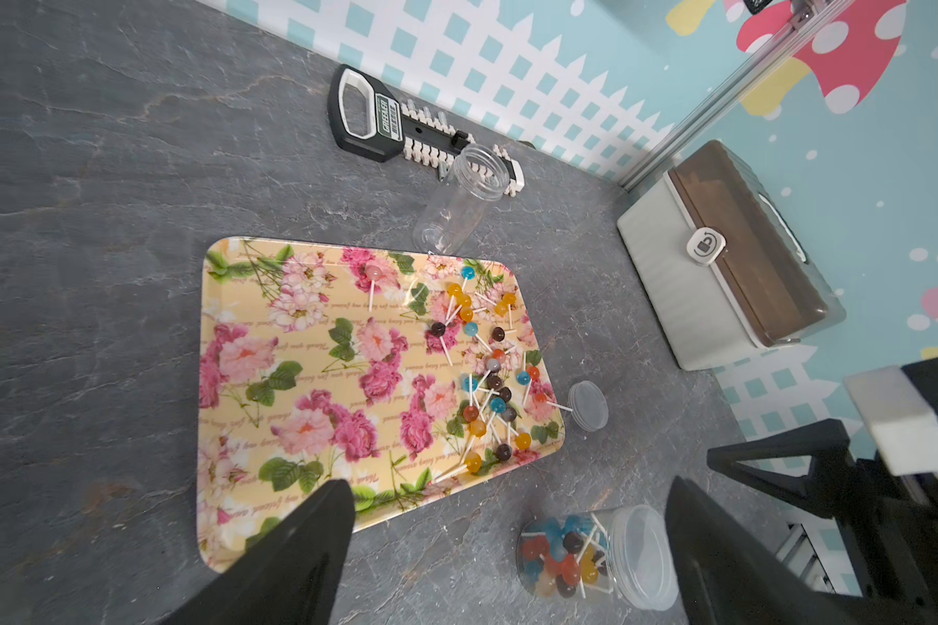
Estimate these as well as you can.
**Question:** Should a hand pushing the jar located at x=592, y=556 toward the gripper rest on its left side, camera's view?
**Answer:** no

**Question:** Would you agree or disagree that, from the camera's view, the jar is not on the gripper's right?
**Answer:** disagree

